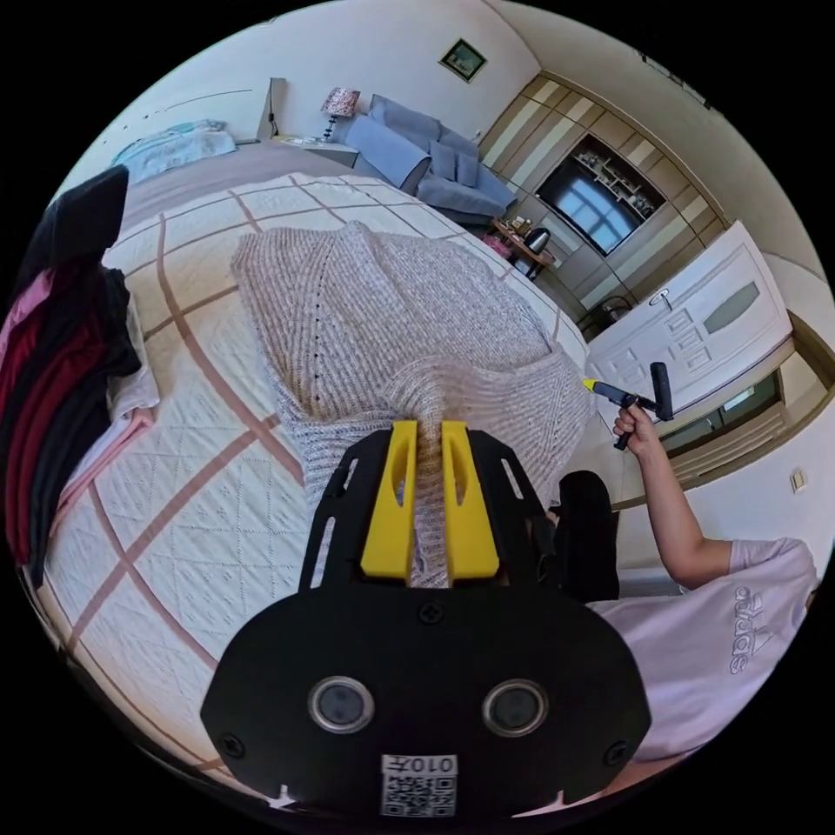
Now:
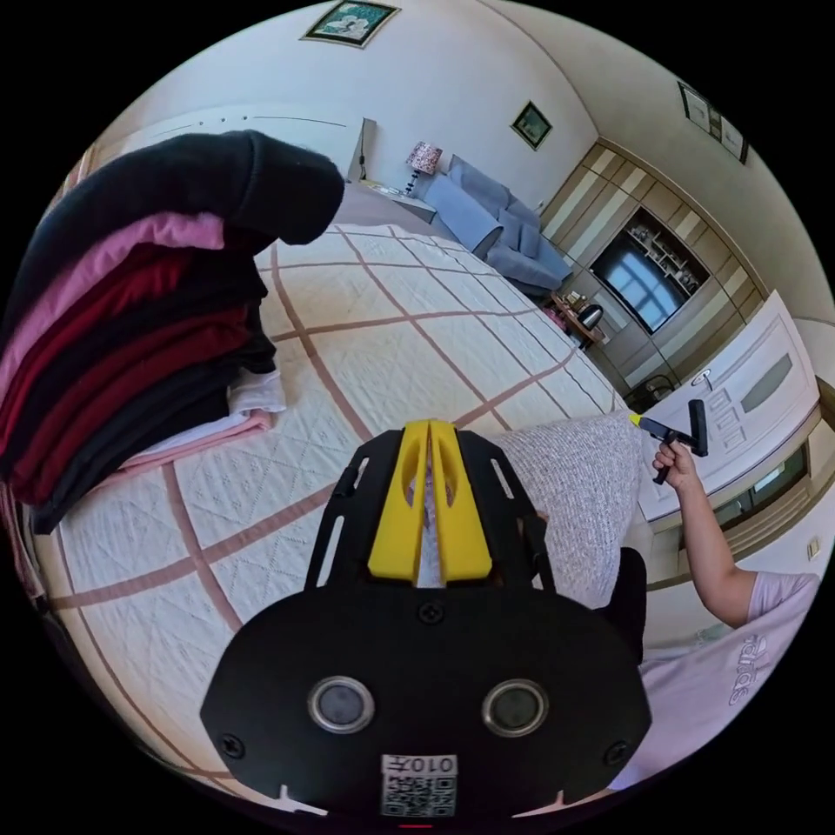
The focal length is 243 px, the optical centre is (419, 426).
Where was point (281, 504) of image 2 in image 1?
[169, 494]
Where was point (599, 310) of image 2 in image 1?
[546, 233]
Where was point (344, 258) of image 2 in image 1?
[231, 222]
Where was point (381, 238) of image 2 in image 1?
[279, 190]
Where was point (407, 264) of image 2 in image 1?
[304, 210]
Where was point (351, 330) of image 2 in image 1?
[228, 297]
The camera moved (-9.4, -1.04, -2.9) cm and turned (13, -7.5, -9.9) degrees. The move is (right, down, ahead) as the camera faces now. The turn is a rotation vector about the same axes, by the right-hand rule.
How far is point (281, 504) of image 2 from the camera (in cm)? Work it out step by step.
Match in image 1: (169, 494)
Lens distortion: too large to triangulate
Estimated depth: about 18.5 cm
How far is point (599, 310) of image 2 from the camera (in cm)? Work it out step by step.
Match in image 1: (546, 233)
Lens distortion: too large to triangulate
Estimated depth: about 171.9 cm
